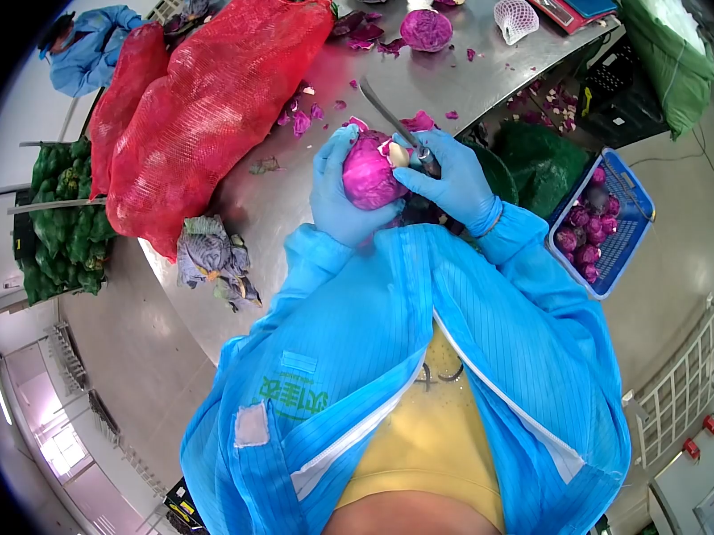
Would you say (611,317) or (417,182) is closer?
(417,182)

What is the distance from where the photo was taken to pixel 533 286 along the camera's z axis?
30.2 centimetres

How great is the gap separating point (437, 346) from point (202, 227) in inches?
25.21

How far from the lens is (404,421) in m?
0.163

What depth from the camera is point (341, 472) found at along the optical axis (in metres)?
0.133

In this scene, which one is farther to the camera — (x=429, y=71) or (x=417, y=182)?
(x=429, y=71)

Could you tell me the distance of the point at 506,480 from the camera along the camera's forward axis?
111mm

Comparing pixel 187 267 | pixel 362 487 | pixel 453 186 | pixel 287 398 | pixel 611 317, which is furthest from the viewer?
pixel 611 317

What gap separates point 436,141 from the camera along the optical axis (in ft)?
0.934

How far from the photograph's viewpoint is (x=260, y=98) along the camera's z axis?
518 mm

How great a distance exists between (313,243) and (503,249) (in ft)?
0.760

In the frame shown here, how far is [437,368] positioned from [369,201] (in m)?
0.221

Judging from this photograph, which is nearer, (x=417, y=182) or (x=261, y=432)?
(x=261, y=432)

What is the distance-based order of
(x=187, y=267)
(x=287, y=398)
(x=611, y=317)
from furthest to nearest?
(x=611, y=317) > (x=187, y=267) > (x=287, y=398)

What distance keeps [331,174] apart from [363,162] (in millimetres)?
40

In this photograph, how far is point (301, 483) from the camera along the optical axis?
0.118 m

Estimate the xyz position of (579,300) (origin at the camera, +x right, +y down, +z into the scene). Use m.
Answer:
(0.310, 0.043, 0.292)

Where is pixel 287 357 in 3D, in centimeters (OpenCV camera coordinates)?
(-5.6, 6.9, 20.4)

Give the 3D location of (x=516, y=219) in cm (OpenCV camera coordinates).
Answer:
(18.8, -6.0, 28.5)

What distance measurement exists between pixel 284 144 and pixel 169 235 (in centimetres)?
47.7

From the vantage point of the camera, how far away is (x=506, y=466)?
117 millimetres

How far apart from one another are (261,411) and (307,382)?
1.85 inches

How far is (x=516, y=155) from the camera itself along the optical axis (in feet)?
3.263
